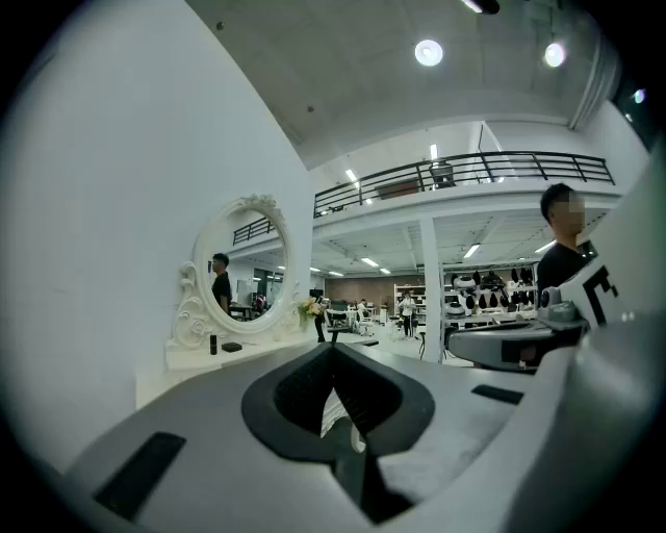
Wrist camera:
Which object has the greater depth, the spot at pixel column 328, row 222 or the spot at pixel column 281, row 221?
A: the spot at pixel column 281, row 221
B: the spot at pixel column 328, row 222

B: the spot at pixel column 328, row 222

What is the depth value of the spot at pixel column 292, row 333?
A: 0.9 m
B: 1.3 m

A: 0.9 m

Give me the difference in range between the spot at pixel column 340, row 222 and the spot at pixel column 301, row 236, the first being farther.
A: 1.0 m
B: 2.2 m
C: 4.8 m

B: 2.2 m

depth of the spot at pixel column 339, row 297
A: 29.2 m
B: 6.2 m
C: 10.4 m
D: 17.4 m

B: 6.2 m

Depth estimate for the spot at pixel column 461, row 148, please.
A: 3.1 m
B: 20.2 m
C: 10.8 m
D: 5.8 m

A: 3.1 m

